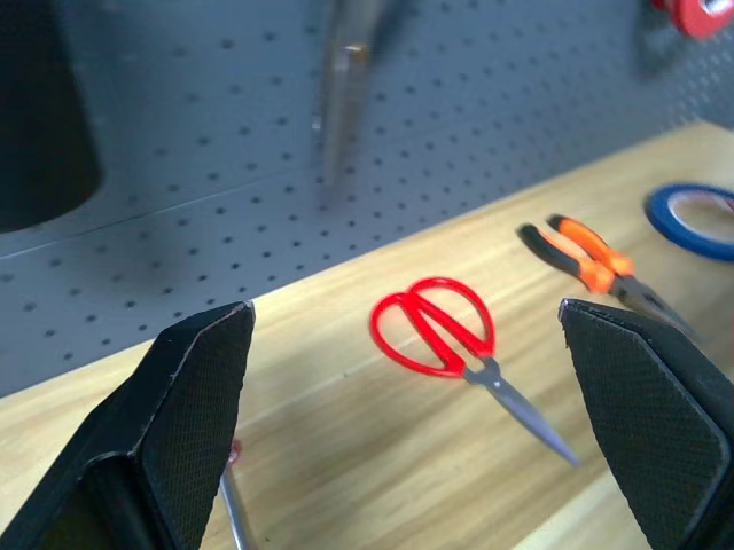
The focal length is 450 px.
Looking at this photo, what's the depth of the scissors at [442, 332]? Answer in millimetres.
339 millimetres
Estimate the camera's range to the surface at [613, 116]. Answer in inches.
18.5 inches
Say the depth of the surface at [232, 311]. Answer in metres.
0.093 metres
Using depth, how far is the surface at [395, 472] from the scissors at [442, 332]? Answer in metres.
0.111 metres
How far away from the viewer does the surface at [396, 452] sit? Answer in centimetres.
27.4 centimetres
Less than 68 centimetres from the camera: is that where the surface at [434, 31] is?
yep
